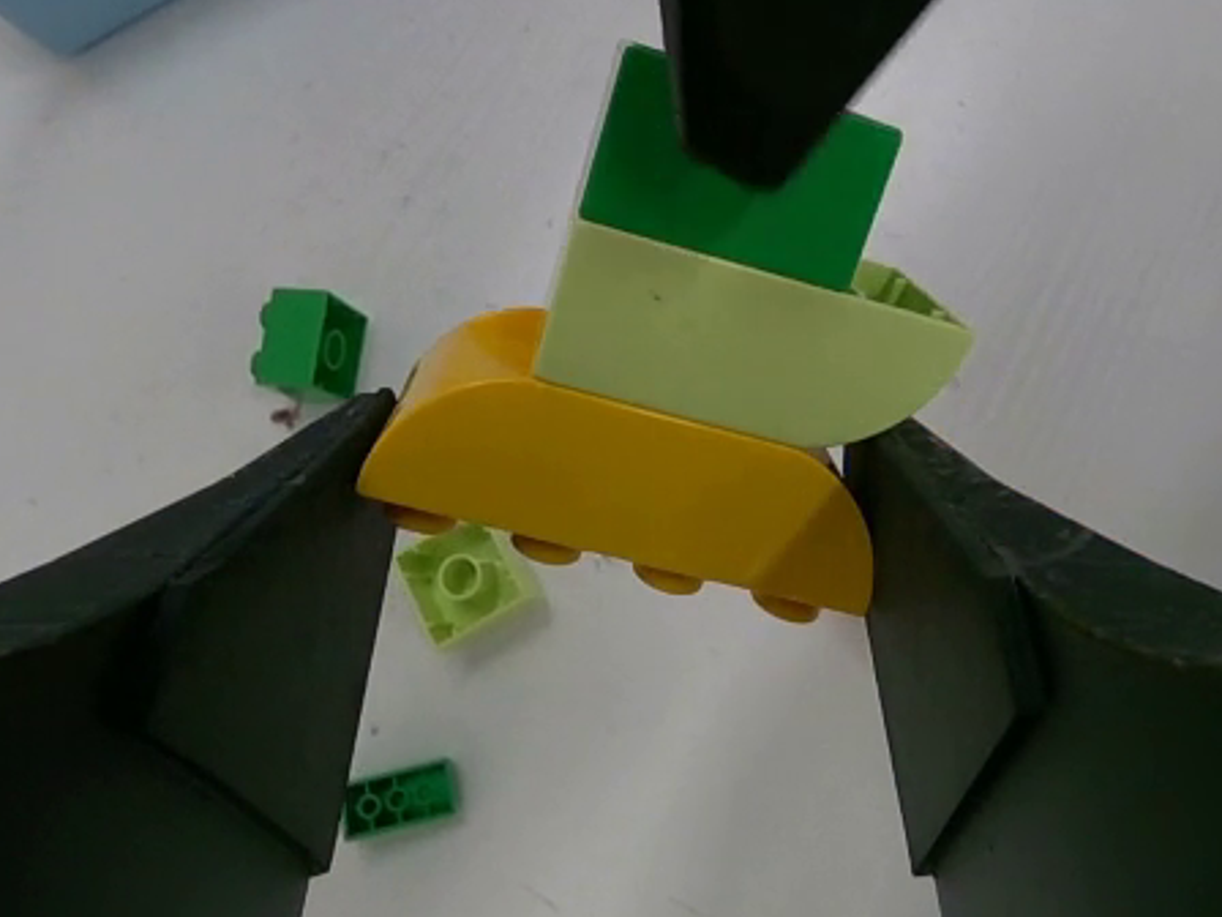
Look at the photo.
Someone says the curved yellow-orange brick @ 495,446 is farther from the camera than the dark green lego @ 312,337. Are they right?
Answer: no
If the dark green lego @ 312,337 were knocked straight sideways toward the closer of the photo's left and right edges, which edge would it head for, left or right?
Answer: left
